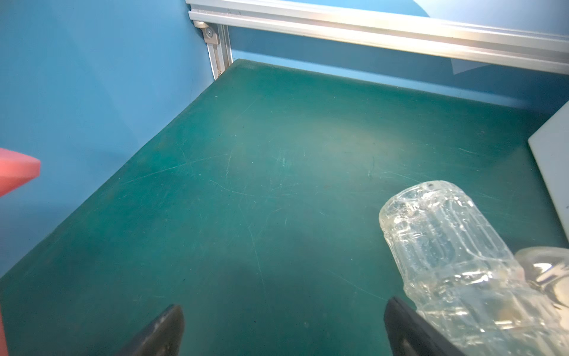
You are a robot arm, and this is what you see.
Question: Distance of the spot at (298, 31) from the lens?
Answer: Around 29.3 cm.

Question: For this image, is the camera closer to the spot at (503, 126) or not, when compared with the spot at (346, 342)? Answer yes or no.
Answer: No.

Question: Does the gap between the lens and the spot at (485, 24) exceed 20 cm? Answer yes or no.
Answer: Yes.

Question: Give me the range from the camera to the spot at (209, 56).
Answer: Close to 36.2 cm.

